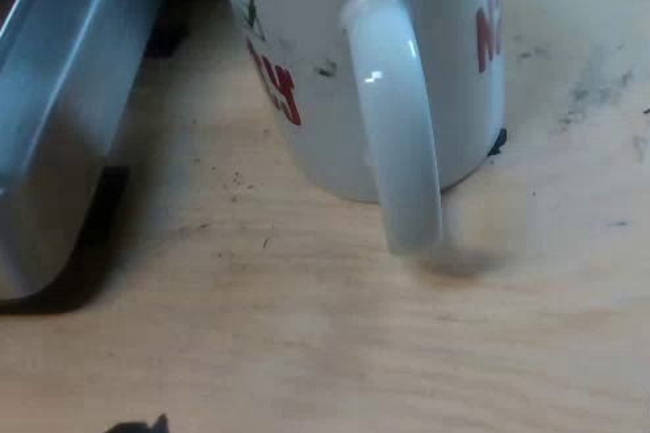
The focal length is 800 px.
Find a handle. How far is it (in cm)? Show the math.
Position in the image: (374, 20)
Opposite edges: (365, 129), (431, 116)
Span in pixels = sqrt((431 - 365)**2 + (129 - 116)**2) = 67 px
Physical span ~ 1.6 cm
Depth = focal length * physical span / span in pixels = 800 * 1.6 / 67 = 19.1 cm
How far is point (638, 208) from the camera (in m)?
0.26
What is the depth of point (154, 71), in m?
0.33
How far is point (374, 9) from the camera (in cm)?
20.2
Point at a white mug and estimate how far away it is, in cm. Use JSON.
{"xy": [376, 54], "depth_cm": 19.3}
